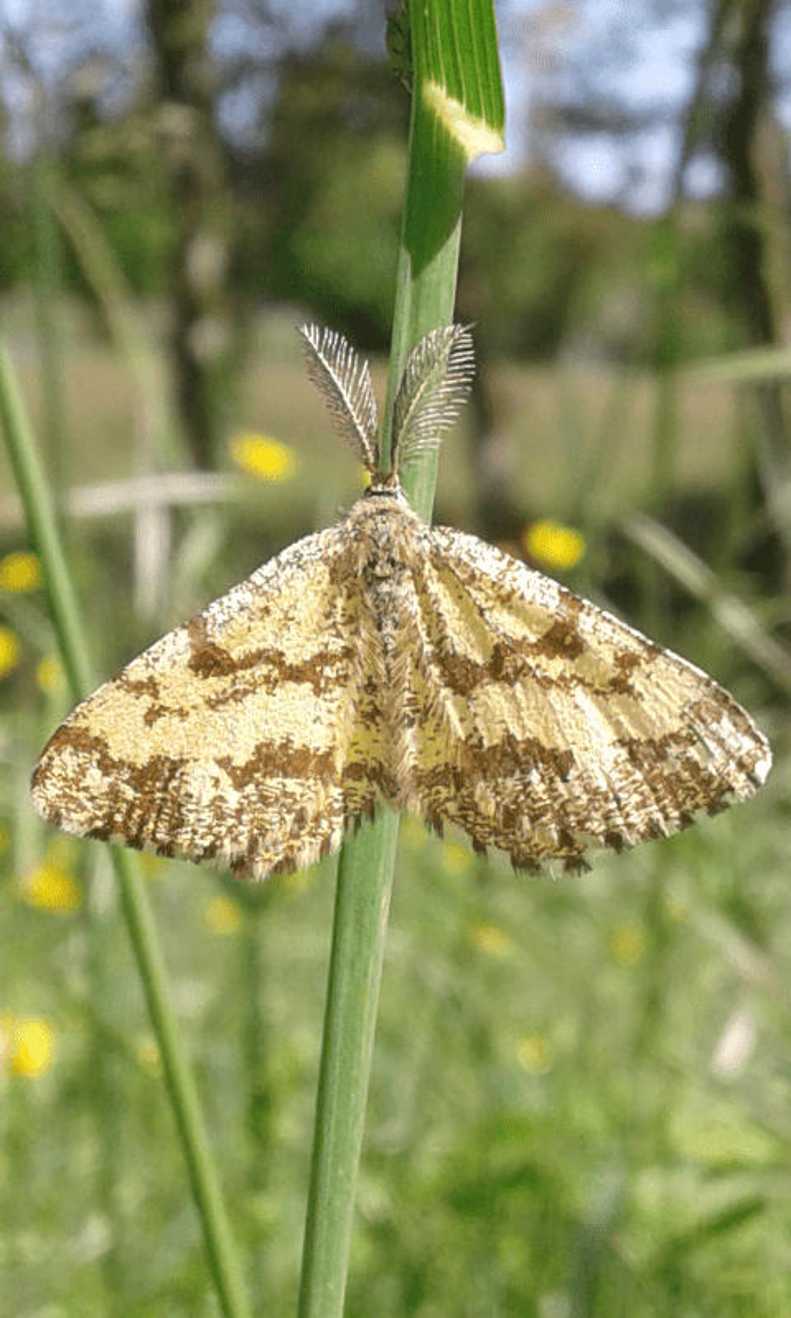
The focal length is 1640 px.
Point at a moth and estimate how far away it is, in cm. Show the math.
Location: (399, 687)
Opposite edges: (78, 707), (720, 687)
Span in pixels = √((720 - 78)² + (707 - 687)²) = 642 px
Actual span ≈ 2.3 cm
Depth = focal length × actual span / span in pixels = 1640 × 2.3 / 642 = 5.9 cm
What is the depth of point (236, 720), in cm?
6.0
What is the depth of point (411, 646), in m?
0.063
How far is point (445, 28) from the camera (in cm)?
4.6
